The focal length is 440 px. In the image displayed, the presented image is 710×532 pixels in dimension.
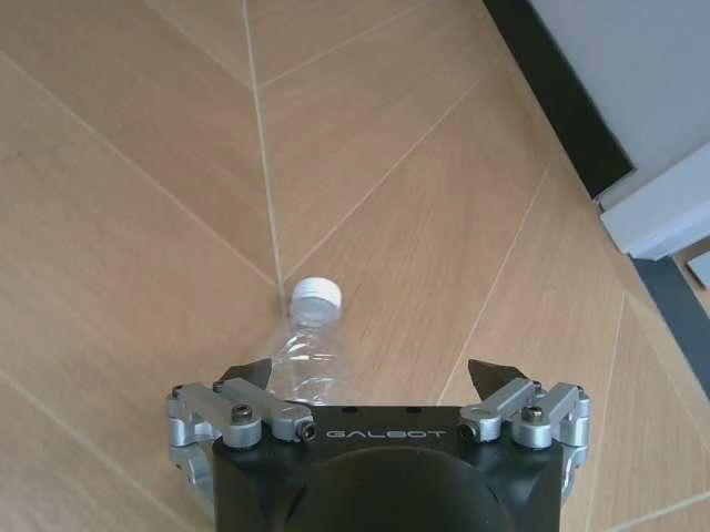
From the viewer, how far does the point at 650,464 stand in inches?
15.81

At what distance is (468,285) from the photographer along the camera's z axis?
38.9 centimetres

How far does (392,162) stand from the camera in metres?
0.416

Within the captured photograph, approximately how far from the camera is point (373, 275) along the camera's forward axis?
13.67 inches

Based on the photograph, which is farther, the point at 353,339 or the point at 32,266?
the point at 353,339

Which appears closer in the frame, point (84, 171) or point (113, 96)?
point (84, 171)

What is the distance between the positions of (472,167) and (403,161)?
0.095m

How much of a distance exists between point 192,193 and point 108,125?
0.249ft

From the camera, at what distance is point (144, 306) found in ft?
0.857

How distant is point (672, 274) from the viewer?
1.773 ft

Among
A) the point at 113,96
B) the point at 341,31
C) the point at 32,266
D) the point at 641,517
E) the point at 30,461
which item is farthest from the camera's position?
the point at 341,31

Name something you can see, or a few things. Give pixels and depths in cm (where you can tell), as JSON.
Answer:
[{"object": "clear plastic bottle", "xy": [307, 343]}, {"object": "wooden floor", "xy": [133, 200], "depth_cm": 28.7}]

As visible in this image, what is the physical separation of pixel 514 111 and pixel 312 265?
1.373 ft

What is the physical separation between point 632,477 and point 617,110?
42.2 cm

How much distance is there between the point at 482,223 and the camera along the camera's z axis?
0.437 meters

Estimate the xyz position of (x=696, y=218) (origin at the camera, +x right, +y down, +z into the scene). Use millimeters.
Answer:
(373, -54, 456)

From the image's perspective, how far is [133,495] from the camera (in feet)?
0.713

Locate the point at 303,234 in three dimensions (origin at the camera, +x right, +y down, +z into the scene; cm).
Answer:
(-3.5, -2.7, 33.4)
